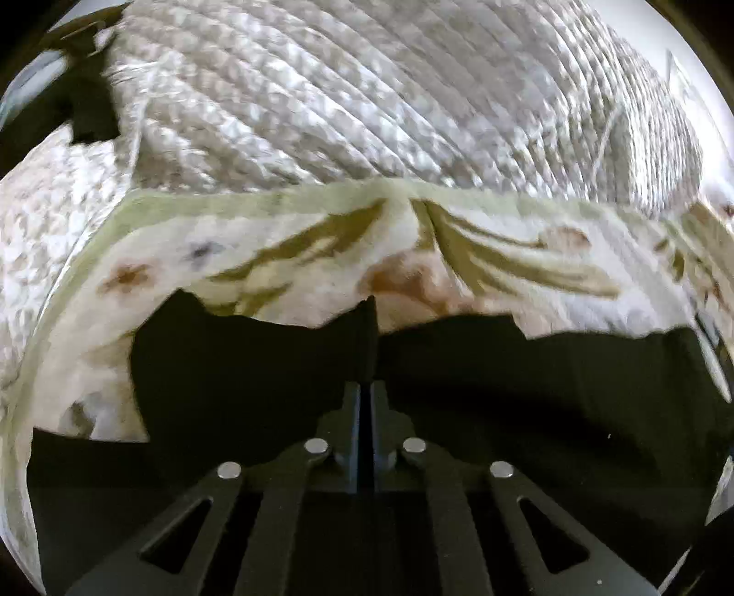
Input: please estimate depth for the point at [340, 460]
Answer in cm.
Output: 7.3 cm
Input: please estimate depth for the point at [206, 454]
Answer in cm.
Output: 10.7 cm
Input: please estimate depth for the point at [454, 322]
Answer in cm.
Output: 16.3 cm
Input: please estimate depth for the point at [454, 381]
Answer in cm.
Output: 13.6 cm
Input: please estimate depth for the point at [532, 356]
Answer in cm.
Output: 14.2 cm
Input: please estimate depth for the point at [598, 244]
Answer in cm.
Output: 27.2 cm
